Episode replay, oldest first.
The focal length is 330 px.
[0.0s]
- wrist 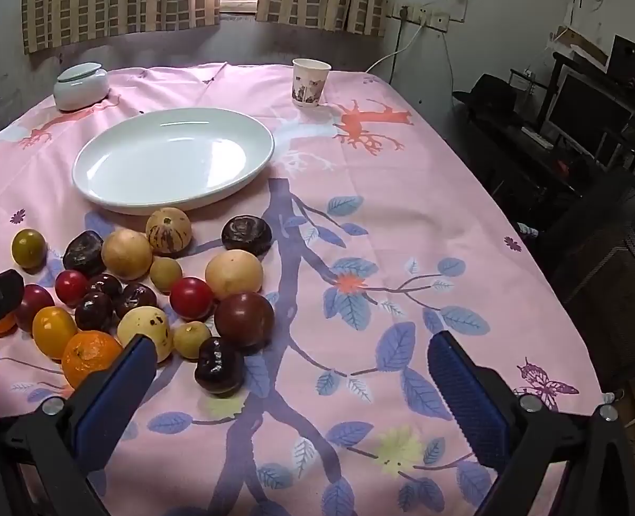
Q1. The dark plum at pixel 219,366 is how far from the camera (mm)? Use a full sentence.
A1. The camera is separated from the dark plum at pixel 219,366 by 183 mm.

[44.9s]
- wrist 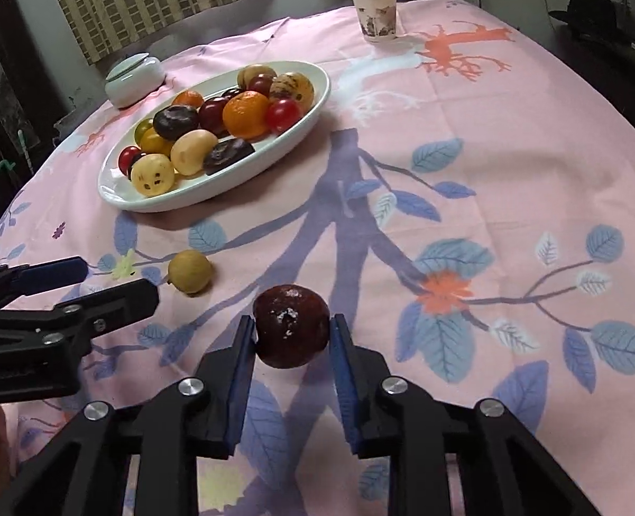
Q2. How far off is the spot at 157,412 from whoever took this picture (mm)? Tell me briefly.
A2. The spot at 157,412 sits 64 mm from the camera.

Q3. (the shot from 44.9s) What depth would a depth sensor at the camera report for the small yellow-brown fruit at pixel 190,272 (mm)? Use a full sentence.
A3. The distance from the camera to the small yellow-brown fruit at pixel 190,272 is 180 mm.

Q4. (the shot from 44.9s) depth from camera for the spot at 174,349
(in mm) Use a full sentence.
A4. The distance between the lens and the spot at 174,349 is 169 mm.

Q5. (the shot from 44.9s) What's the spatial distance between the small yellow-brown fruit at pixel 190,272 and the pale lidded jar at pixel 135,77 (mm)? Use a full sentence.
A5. distance from the small yellow-brown fruit at pixel 190,272 to the pale lidded jar at pixel 135,77 is roughly 568 mm

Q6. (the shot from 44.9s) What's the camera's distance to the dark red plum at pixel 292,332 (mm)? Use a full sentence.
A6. The range from the camera to the dark red plum at pixel 292,332 is 118 mm.

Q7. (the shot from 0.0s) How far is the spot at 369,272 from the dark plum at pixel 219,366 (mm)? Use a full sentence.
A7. The straight-line distance between the spot at 369,272 and the dark plum at pixel 219,366 is 156 mm.

